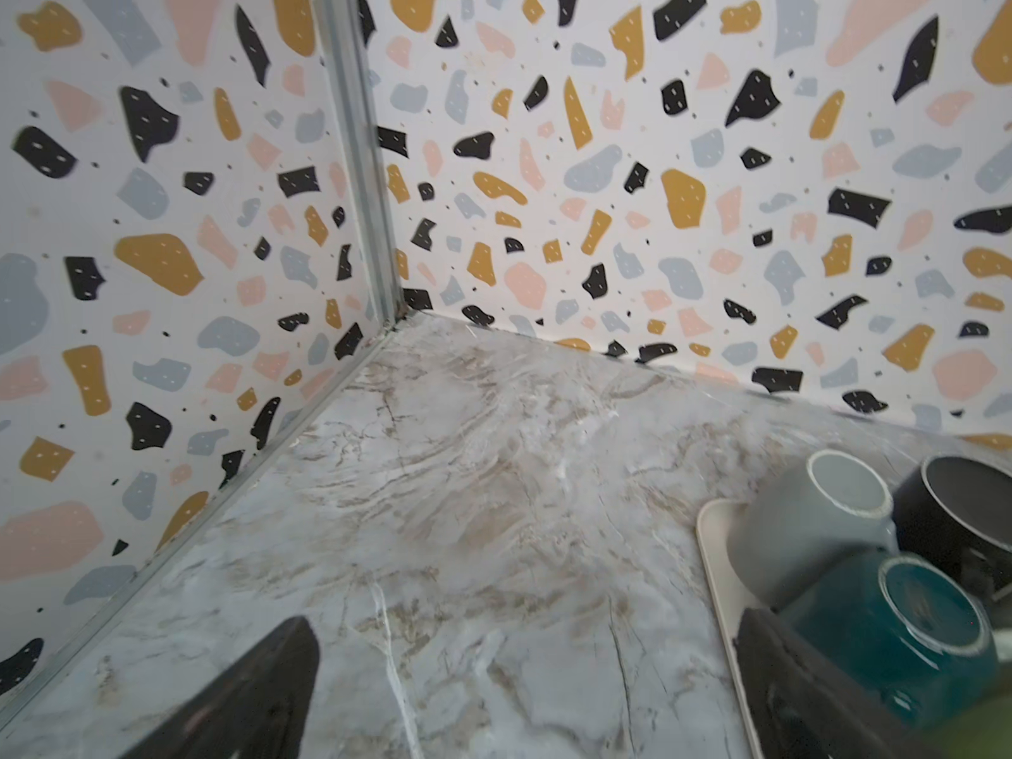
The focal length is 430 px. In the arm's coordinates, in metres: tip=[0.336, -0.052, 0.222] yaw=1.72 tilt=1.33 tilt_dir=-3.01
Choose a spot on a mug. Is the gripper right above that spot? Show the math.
Mug: at (817, 517)
Going straight down, the gripper lands: below the picture
Error right in the picture ≈ 0.193 m
Error up in the picture ≈ 0.119 m
Picture right, in the arm's axes = (cos(yaw), sin(yaw)) = (cos(1.72), sin(1.72)) = (-0.149, 0.989)
Picture up, in the arm's axes = (-sin(yaw), cos(yaw)) = (-0.989, -0.149)
Move = error right × picture right + error up × picture up = 0.193 × (-0.149, 0.989) + 0.119 × (-0.989, -0.149) = (-0.146, 0.173) m
New position = tip + move = (0.336, -0.052) + (-0.146, 0.173) = (0.190, 0.121) m
Distance to move = √((-0.146)² + 0.173²) = 0.226 m
Lined up (within 0.02 m)? 0.226 ≥ 0.02, so no
